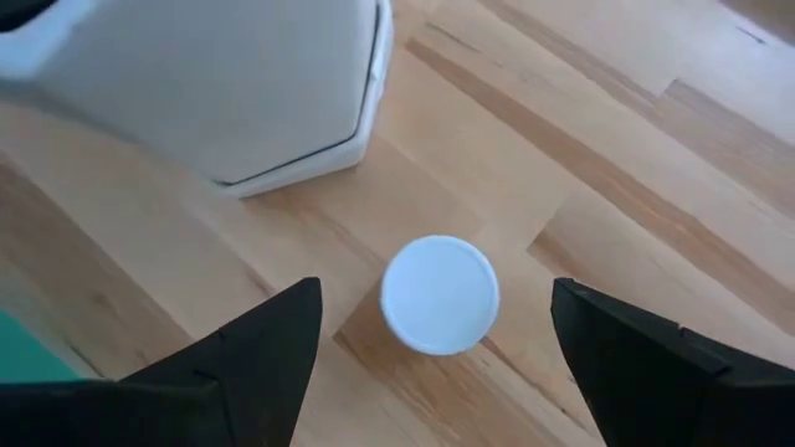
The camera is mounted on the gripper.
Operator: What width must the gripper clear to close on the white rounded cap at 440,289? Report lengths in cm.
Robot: Around 3.5cm.
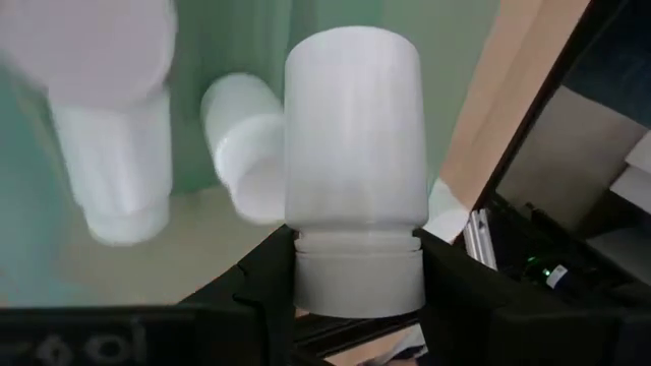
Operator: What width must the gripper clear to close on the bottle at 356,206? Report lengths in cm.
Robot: Around 4.0cm.
